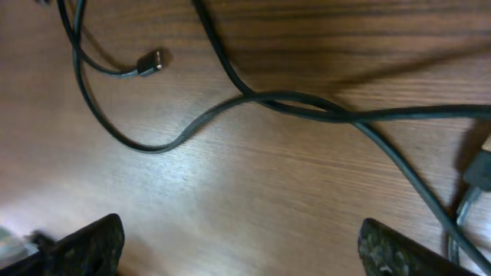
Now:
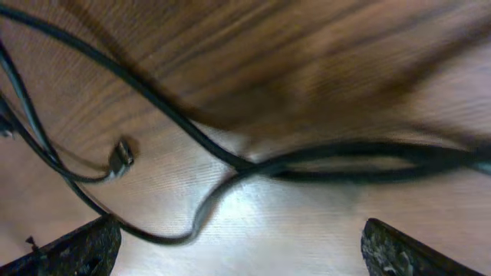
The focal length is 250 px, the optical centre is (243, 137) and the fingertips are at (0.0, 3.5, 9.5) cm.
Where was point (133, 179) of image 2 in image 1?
[146, 86]
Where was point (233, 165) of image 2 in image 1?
[242, 91]
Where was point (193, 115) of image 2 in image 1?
[231, 54]
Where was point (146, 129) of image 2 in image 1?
[187, 50]
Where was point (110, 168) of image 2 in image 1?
[135, 67]
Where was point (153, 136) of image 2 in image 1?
[188, 57]
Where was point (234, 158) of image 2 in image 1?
[245, 88]
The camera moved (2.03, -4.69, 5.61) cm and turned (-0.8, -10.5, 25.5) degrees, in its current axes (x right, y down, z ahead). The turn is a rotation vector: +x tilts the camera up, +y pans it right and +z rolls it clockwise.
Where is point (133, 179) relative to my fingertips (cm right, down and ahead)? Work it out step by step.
In image 1: (146, 86)
Lens distortion: small
Without the rotation = (146, 86) rotated by (0.8, 10.5, -25.5) degrees = (182, 120)
Parallax in y = 120 - 179 = -59 px
Pixels from centre = 120 - 137 = -17 px
Depth = (focal length · move down - pixels from centre · move ahead) / parallax = (250 · (-4.69) - (-17) · 5.61) / (-59) = (-1172.5 - (-95.37)) / (-59) = -1077.13 / (-59) = 18.3 cm
Right of the camera = (x - centre x) · depth / focal length = (133 - 243) · 18.3 / 250 = -8.1 cm
Down from the camera = (y - centre y) · depth / focal length = (179 - 137) · 18.3 / 250 = 3.1 cm
Offset = (right, down, depth) - fingertips = (-8.1, 3.1, 18.3) - (0.0, 3.5, 9.5) = (-8.1, -0.4, 8.8) cm
Between the fingers? no
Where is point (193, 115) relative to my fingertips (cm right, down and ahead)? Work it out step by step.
In image 1: (231, 54)
Lens distortion: small
Without the rotation = (231, 54) rotated by (0.8, 10.5, -25.5) degrees = (240, 54)
Parallax in y = 54 - 115 = -61 px
Pixels from centre = 54 - 137 = -83 px
Depth = (focal length · move down - pixels from centre · move ahead) / parallax = (250 · (-4.69) - (-83) · 5.61) / (-61) = (-1172.5 - (-465.63)) / (-61) = -706.87 / (-61) = 11.6 cm
Right of the camera = (x - centre x) · depth / focal length = (193 - 243) · 11.6 / 250 = -2.3 cm
Down from the camera = (y - centre y) · depth / focal length = (115 - 137) · 11.6 / 250 = -1.0 cm
Offset = (right, down, depth) - fingertips = (-2.3, -1.0, 11.6) - (0.0, 3.5, 9.5) = (-2.3, -4.5, 2.1) cm
Between the fingers? no
